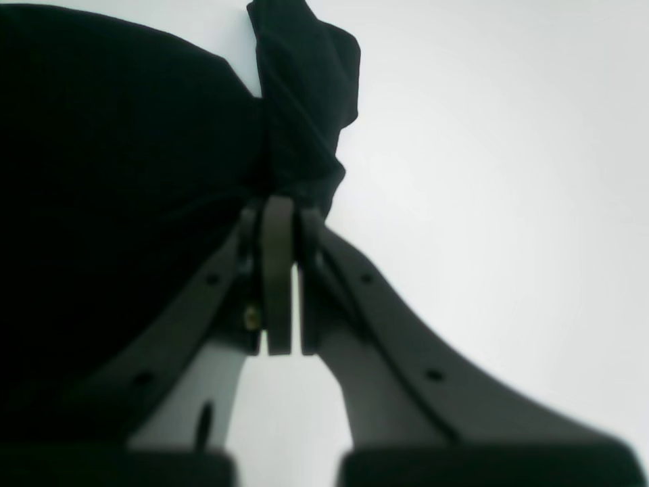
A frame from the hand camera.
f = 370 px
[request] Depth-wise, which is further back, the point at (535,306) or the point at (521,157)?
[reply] point at (521,157)
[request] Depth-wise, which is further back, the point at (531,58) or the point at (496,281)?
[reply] point at (531,58)
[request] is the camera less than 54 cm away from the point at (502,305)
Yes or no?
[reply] yes
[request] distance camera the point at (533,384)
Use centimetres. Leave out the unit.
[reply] 24.8
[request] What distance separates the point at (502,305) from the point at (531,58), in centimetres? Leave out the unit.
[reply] 23.7
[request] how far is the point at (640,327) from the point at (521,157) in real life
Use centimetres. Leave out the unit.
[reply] 14.8
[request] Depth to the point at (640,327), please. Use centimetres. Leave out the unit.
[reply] 28.1
